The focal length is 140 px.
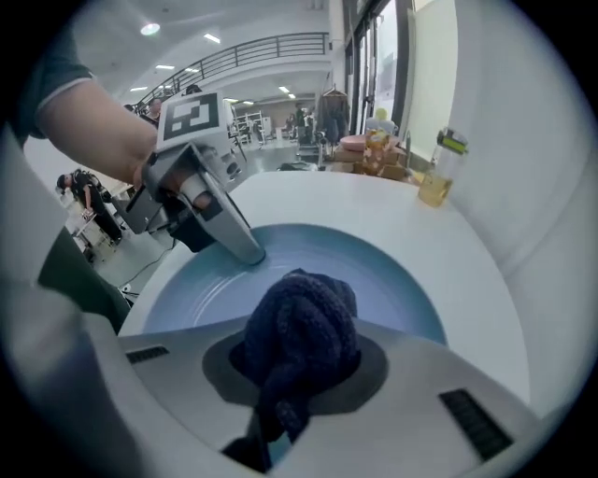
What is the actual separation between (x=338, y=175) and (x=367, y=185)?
0.281ft

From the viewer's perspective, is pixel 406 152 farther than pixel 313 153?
No

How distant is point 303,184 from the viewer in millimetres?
332

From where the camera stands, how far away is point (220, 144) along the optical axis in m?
0.110

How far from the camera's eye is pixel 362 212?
24.7 centimetres

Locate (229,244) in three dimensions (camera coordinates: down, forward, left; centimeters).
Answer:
(0.5, 12.6, 6.9)

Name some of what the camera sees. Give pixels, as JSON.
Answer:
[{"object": "bunched dark cloth", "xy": [301, 327]}]

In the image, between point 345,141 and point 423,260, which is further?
point 345,141

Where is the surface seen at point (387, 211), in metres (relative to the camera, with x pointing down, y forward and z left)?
(-0.054, 0.248, -0.169)

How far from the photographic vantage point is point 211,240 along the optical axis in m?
0.157

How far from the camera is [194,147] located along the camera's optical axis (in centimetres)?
8.6

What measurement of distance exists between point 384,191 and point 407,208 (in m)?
0.075

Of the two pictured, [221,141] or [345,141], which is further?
[345,141]

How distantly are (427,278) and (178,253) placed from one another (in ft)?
1.195

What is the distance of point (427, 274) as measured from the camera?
150 millimetres

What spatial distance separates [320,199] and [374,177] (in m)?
0.213

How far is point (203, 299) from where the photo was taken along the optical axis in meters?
0.132

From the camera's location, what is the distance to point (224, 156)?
0.137 meters
